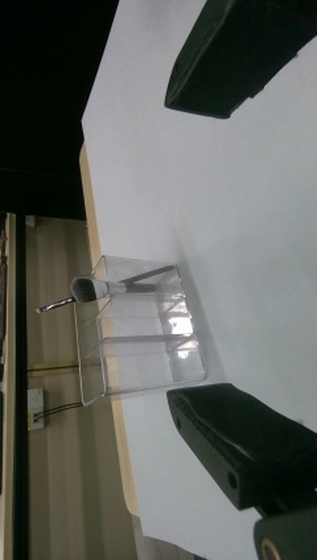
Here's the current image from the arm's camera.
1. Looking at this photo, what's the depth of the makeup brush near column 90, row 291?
Approx. 0.24 m
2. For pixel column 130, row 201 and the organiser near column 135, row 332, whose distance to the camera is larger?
Pixel column 130, row 201
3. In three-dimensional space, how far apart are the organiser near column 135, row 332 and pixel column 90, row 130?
Approx. 0.55 m
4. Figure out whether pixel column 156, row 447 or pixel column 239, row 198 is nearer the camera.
Pixel column 239, row 198
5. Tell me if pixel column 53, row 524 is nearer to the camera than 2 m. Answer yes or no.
Yes
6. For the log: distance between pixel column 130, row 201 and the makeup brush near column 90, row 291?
Approx. 0.24 m
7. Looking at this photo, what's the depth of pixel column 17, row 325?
Approx. 1.08 m
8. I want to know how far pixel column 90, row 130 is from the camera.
Approx. 0.63 m
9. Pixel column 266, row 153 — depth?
Approx. 0.23 m
